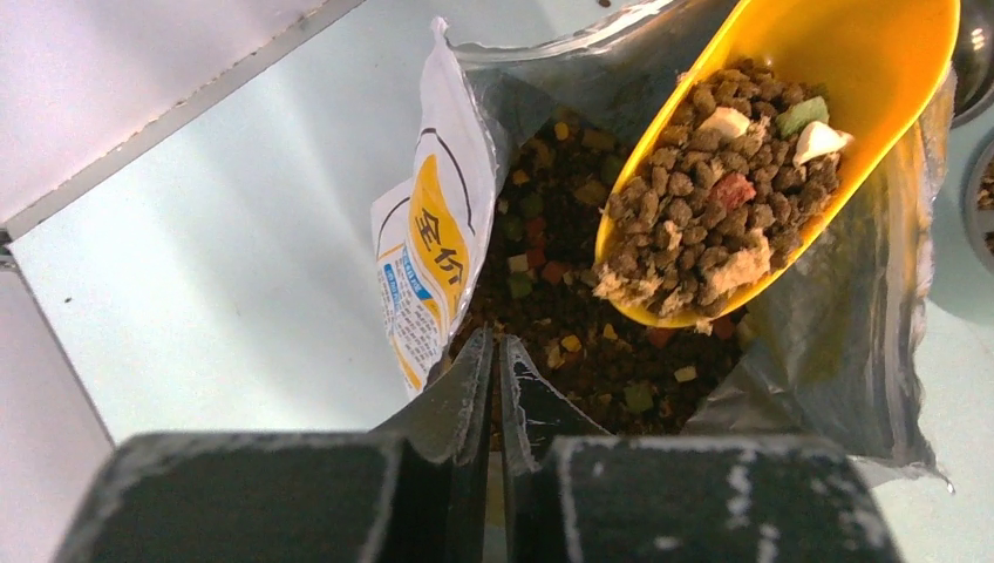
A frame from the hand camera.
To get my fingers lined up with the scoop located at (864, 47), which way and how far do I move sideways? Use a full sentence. The arm's lateral step to align the jaws with the scoop located at (864, 47) is 11.0 cm right.
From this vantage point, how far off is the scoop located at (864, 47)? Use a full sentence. The camera is separated from the scoop located at (864, 47) by 14.7 cm.
